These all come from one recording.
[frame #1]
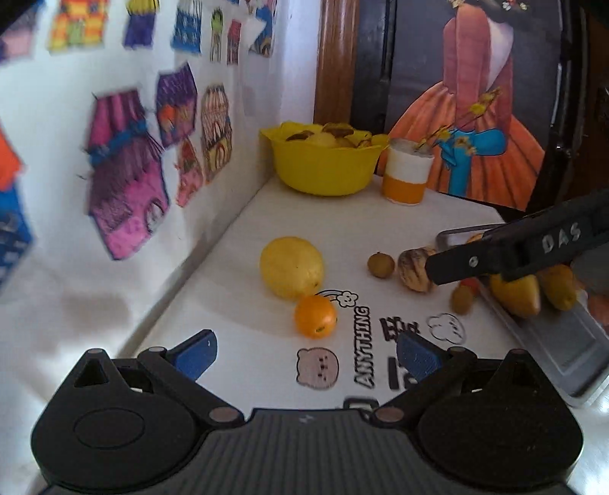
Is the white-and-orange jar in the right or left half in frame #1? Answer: right
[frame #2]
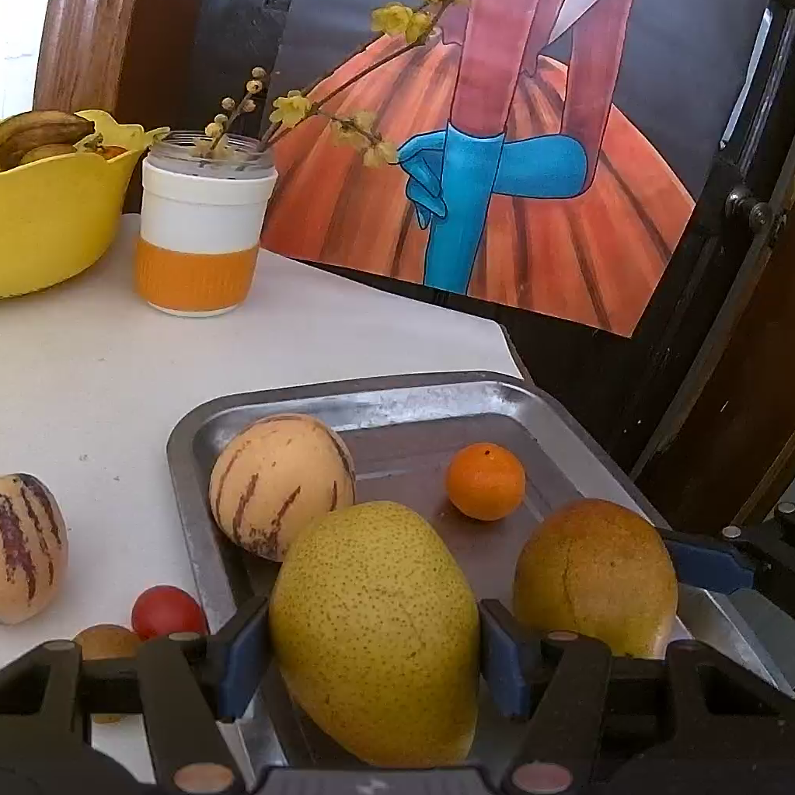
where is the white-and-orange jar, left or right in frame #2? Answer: left
